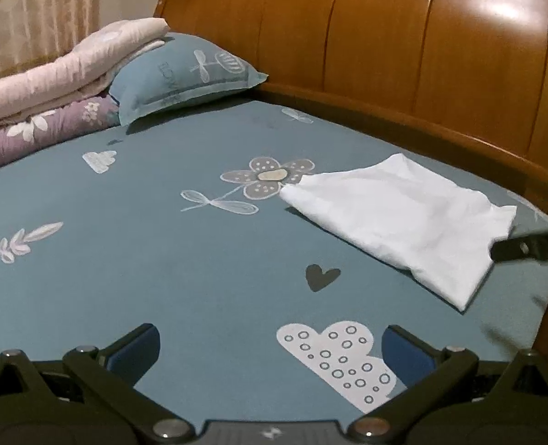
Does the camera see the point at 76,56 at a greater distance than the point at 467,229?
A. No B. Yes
B
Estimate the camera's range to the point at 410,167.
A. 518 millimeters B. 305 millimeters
A
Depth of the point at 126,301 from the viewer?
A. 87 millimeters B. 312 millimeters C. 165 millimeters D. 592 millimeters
B
